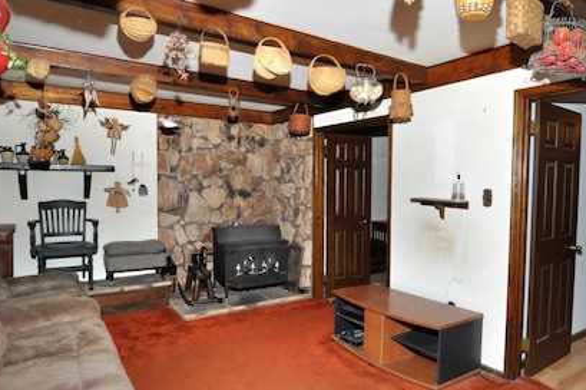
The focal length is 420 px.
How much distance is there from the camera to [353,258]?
517 cm

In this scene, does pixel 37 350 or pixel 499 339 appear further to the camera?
pixel 499 339

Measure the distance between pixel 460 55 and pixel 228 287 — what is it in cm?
324

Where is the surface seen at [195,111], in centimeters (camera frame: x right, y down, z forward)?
(-115, -100, 531)

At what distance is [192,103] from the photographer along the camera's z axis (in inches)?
208

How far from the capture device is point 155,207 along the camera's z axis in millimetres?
5309

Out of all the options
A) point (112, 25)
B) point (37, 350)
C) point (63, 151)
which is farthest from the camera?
point (63, 151)

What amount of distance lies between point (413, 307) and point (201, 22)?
2.35m

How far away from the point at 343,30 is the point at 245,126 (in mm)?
3167

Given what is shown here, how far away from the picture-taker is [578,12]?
2.19 m

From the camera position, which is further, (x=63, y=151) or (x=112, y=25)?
(x=63, y=151)

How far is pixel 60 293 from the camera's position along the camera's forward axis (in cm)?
334

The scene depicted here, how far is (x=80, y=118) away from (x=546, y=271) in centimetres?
486

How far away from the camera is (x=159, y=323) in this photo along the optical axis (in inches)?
163

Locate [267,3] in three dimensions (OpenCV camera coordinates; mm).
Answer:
(-127, -1018, 2333)

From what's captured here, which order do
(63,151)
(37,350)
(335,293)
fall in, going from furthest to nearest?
(63,151)
(335,293)
(37,350)

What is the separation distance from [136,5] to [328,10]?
0.99m

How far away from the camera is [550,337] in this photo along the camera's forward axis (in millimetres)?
3026

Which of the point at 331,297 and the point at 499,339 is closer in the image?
the point at 499,339

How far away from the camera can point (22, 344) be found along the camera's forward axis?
2.44 m

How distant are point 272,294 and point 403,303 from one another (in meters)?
2.18

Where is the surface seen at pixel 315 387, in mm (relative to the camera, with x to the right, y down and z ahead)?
(160, 1291, 2772)

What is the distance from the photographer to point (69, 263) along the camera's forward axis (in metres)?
4.90
